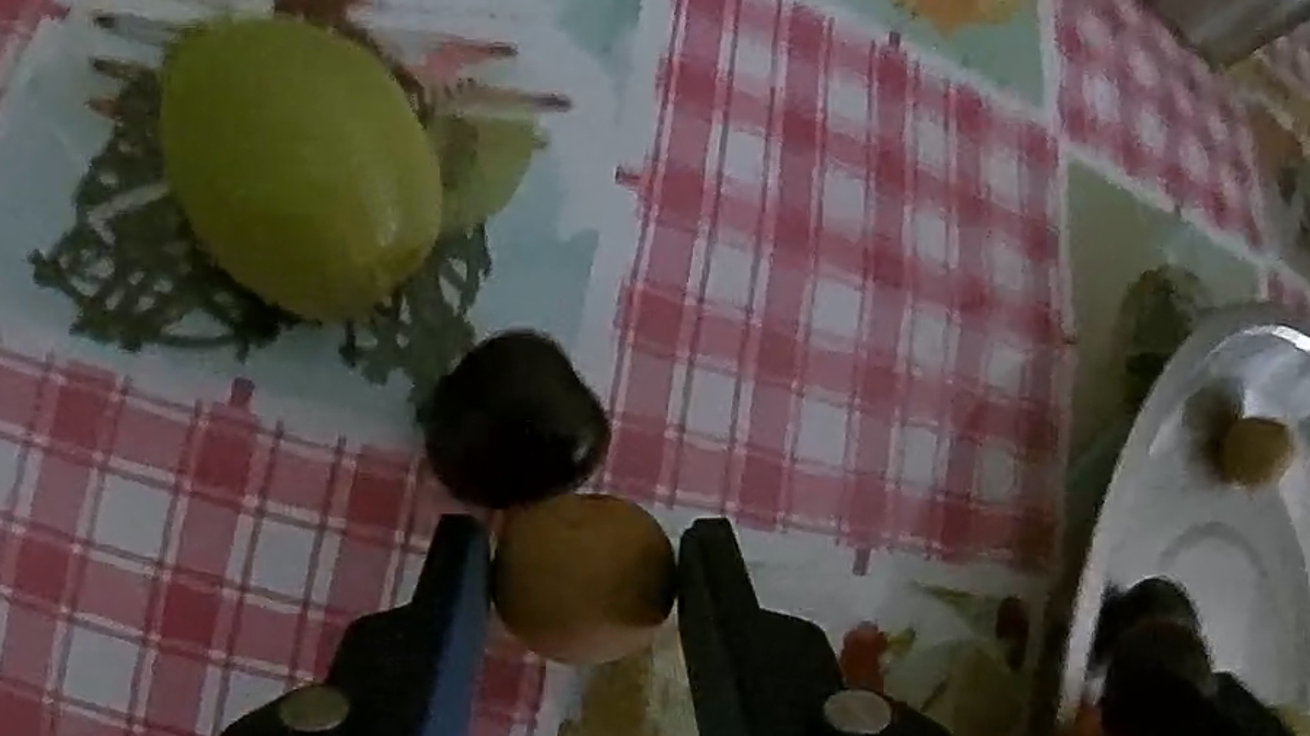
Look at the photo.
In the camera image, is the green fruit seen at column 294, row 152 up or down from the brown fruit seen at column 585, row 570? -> up
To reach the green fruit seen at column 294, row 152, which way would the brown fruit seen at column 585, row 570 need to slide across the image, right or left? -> left
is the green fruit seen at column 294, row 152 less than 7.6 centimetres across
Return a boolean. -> true
